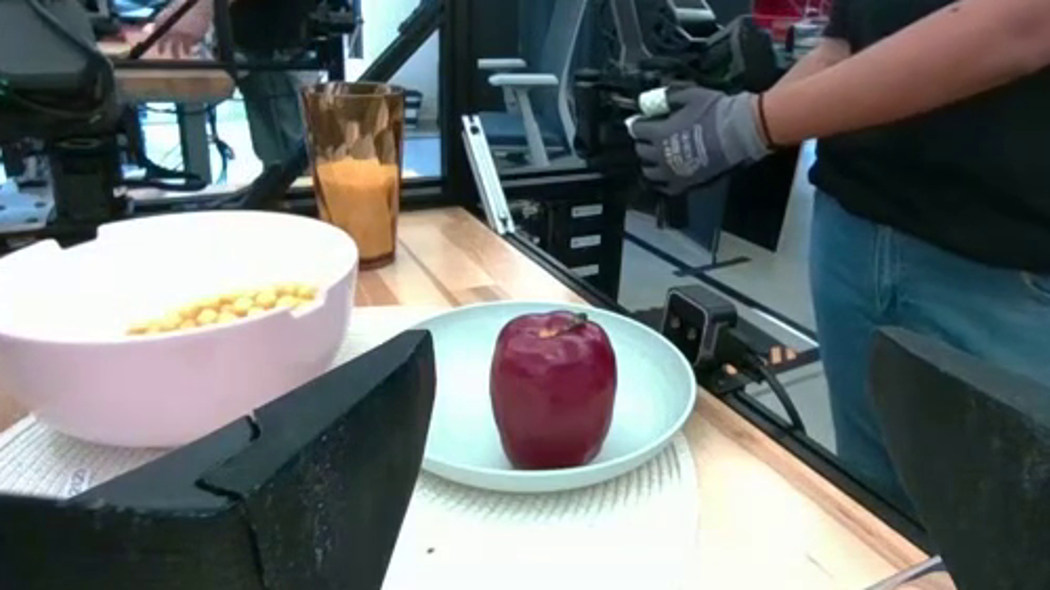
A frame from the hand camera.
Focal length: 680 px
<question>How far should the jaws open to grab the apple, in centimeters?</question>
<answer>6.3 cm</answer>
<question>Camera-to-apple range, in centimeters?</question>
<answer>32.5 cm</answer>
